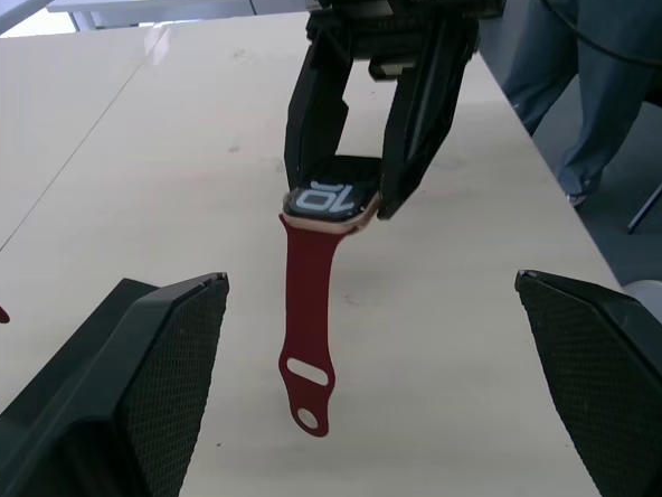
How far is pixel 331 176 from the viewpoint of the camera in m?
0.177

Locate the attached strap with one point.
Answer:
(309, 316)

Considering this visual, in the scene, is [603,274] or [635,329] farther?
[603,274]

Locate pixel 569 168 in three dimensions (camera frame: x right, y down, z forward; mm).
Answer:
(618, -207, 1113)

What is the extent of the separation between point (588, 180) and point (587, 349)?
1224 mm

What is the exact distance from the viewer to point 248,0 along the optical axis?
0.862 m

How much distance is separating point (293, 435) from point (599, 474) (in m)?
0.146

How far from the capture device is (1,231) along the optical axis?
33.1cm

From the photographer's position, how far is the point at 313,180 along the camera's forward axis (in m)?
0.176

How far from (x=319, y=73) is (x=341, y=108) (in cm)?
2.3

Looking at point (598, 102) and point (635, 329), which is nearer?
point (635, 329)

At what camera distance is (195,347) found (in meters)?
0.082

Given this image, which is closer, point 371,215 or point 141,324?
point 141,324

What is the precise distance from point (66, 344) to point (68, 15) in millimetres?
1058

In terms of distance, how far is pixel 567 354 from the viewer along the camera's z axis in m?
0.081

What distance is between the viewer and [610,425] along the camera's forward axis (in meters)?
0.069

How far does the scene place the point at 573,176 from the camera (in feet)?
3.671

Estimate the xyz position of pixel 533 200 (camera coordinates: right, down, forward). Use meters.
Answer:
(0.146, -0.034, 0.312)
